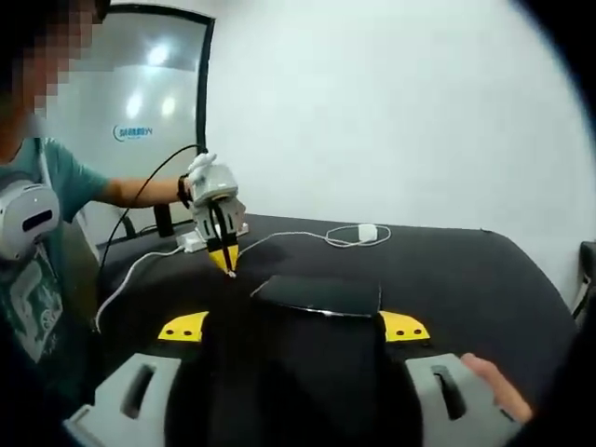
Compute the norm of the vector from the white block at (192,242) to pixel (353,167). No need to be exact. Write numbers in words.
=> Fifty-two centimetres
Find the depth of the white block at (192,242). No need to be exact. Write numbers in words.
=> Forty-four centimetres
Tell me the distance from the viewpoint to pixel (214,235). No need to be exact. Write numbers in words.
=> Thirty-one centimetres
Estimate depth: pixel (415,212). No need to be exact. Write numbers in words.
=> Fifty-one centimetres
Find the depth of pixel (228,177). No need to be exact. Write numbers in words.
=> Twenty-eight centimetres
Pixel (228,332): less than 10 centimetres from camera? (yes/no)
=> No
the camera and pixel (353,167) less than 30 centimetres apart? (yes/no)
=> No
